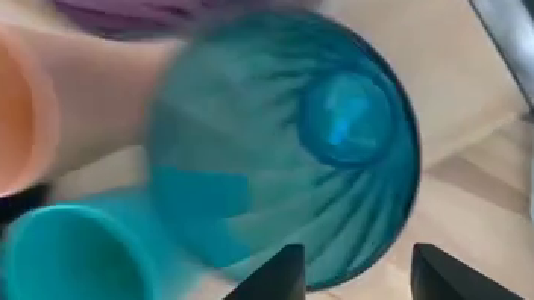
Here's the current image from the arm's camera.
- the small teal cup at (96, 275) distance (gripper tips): 0.195 m.
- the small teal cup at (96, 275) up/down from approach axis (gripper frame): 0.080 m down.
